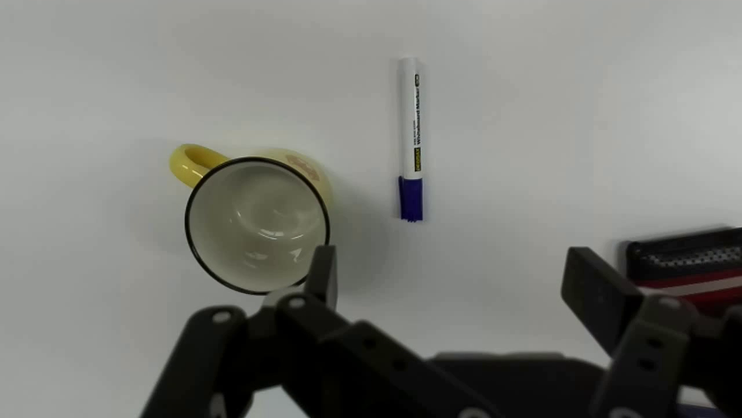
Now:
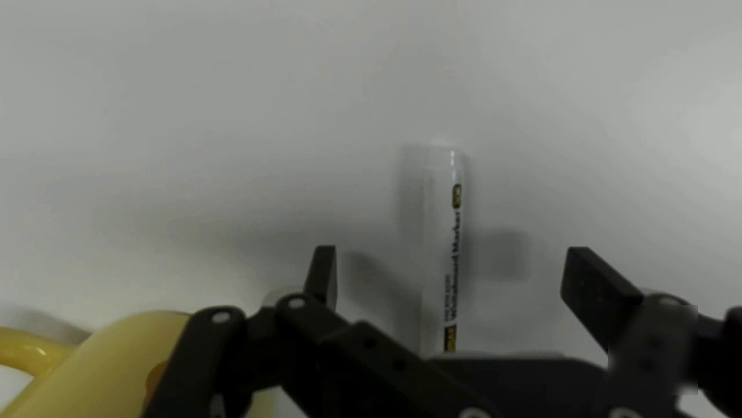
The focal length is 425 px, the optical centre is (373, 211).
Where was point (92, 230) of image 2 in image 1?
[239, 108]
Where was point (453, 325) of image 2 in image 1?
[419, 148]
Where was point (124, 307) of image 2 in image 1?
[255, 149]
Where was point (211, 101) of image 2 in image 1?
[297, 40]
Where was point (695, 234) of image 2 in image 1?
[541, 99]
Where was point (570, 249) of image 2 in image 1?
on the gripper
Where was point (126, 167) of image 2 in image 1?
[256, 75]
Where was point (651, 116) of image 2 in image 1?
[512, 38]
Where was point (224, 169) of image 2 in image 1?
[303, 74]
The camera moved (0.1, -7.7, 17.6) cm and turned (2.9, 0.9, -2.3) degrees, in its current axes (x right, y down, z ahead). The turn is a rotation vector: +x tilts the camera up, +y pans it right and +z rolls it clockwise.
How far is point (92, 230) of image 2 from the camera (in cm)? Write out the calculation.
Match in image 1: (239, 108)
Lens distortion: small
Without the rotation = (239, 108) rotated by (-2.9, -0.9, 2.3) degrees = (237, 125)
Disparity in x = 237 - 92 = 145 px
Pixels from centre = 237 - 373 = -136 px
Depth = (focal length × move right - pixels from centre × move ahead) / disparity = (425 × 0.1 - (-136) × 17.6) / 145 = (42.5 - (-2393.6)) / 145 = 2436.1 / 145 = 16.8 cm
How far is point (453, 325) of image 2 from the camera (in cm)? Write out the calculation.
Match in image 1: (419, 148)
Lens distortion: small
Without the rotation = (419, 148) rotated by (-2.9, -0.9, 2.3) degrees = (414, 172)
Disparity in y = 172 - 325 = -153 px
Pixels from centre = 172 - 211 = -39 px
Depth = (focal length × move down - pixels from centre × move ahead) / disparity = (425 × (-7.7) - (-39) × 17.6) / (-153) = (-3272.5 - (-686.4)) / (-153) = -2586.1 / (-153) = 16.9 cm
